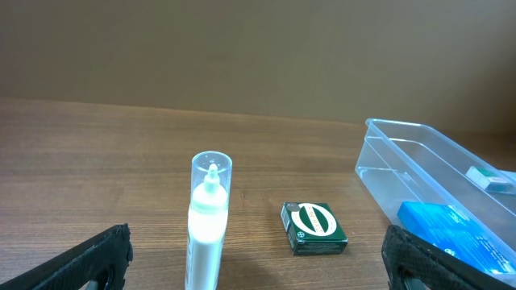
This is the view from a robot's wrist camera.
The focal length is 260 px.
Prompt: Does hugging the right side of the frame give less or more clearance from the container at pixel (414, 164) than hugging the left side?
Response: less

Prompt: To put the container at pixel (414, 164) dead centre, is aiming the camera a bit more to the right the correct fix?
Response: yes

